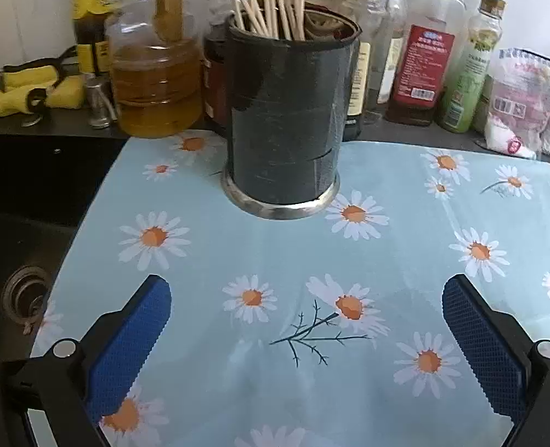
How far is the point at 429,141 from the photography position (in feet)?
1.340

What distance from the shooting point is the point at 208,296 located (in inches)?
9.97

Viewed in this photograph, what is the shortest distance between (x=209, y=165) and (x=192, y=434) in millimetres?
261

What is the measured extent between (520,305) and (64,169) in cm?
57.5

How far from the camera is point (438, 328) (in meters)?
0.239

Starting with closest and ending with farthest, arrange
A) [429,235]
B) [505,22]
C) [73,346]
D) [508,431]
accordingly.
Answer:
[73,346], [508,431], [429,235], [505,22]

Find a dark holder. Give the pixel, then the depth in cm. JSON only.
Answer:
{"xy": [287, 117], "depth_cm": 23.7}

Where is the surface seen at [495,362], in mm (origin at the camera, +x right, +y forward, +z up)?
(57, 70, -39)

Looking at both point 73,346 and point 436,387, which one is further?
point 436,387

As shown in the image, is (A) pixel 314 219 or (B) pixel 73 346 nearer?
(B) pixel 73 346

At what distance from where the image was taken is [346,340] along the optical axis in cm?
23.5

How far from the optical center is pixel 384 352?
22.7 centimetres

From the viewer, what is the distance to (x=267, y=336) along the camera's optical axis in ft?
0.772

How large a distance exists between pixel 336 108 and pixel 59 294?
0.272 meters

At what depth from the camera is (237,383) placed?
0.211m

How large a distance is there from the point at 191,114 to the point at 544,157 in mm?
534

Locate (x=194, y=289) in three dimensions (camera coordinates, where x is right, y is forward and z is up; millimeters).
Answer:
(-63, 256, -52)

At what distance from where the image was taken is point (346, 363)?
0.731 feet
